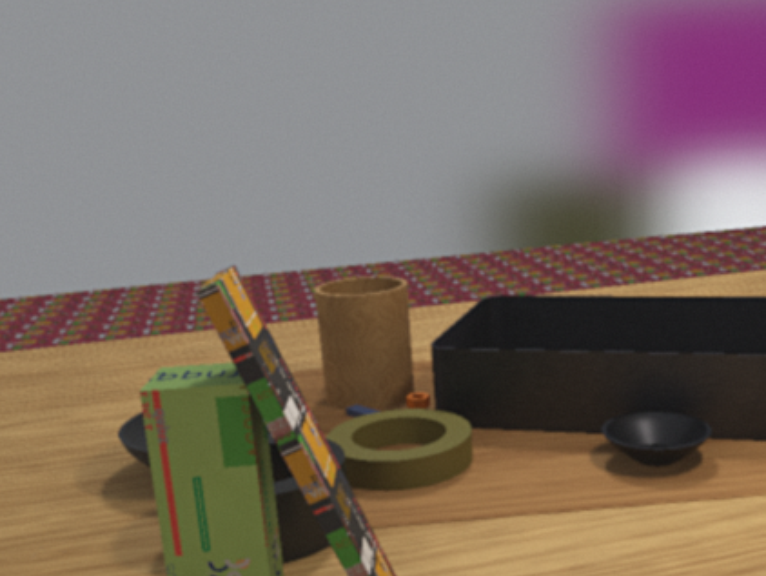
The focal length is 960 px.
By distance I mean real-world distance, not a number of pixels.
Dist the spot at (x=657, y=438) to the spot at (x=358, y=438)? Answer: About 0.241 metres.
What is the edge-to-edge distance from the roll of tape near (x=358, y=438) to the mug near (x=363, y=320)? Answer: About 0.079 metres.
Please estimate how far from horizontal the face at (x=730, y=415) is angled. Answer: About 90°.
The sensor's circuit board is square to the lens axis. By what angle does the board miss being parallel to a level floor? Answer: About 79°.
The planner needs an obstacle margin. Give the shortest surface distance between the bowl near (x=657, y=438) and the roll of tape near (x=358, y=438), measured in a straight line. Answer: About 0.102 metres.
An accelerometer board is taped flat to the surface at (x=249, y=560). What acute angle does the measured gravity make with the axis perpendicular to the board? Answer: About 90°.
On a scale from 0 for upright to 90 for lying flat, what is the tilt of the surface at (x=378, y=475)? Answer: About 0°.
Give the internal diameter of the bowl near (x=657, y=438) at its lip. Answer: About 0.077 metres.
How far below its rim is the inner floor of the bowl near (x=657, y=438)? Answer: About 0.019 metres.
